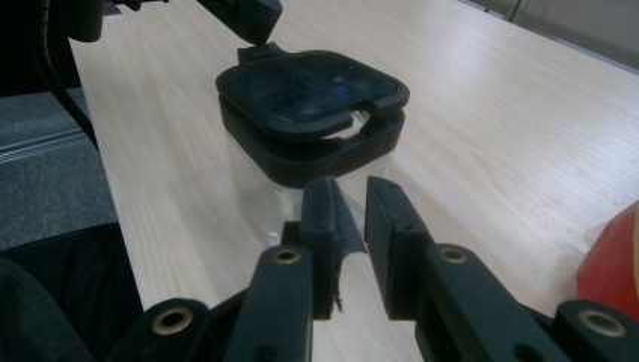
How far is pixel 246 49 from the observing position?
0.169m

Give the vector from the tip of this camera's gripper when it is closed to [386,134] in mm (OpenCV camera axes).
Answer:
(21, -29, 30)

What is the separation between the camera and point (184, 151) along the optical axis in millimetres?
252

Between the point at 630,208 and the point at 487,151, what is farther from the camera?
the point at 487,151

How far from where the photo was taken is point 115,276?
0.270 meters

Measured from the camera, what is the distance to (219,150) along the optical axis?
25.8 cm

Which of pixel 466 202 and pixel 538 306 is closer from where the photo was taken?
pixel 538 306

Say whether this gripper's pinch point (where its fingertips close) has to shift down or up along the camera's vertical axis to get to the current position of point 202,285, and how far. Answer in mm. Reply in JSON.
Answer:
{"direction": "down", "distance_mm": 50}

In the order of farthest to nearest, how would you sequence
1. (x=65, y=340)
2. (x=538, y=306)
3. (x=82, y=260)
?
(x=82, y=260), (x=65, y=340), (x=538, y=306)

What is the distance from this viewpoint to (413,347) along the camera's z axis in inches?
6.49

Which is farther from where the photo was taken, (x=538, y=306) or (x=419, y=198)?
(x=419, y=198)

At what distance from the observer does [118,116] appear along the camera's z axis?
0.271 m

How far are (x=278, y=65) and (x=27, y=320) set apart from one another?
0.255m

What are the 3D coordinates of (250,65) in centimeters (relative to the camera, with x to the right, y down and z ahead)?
(-3.3, -5.8, 16.2)

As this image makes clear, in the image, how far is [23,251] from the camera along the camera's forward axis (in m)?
0.276

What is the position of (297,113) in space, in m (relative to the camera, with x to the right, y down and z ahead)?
(-0.008, -0.028, 0.134)

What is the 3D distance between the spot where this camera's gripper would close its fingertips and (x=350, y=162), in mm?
32

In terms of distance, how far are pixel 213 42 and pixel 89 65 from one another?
12.6 centimetres

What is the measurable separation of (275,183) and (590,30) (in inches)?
66.80

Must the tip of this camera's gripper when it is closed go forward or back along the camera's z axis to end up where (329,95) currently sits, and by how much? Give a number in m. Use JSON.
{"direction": "forward", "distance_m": 0.031}

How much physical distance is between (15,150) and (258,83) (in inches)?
50.19

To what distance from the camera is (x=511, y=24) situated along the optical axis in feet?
1.634

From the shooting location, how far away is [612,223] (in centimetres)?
16.8

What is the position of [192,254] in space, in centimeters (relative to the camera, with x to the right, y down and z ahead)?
(-7.5, 4.3, 19.4)

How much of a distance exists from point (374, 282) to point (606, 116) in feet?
1.089

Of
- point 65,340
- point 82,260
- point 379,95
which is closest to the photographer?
point 379,95

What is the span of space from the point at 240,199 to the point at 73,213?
3.051ft
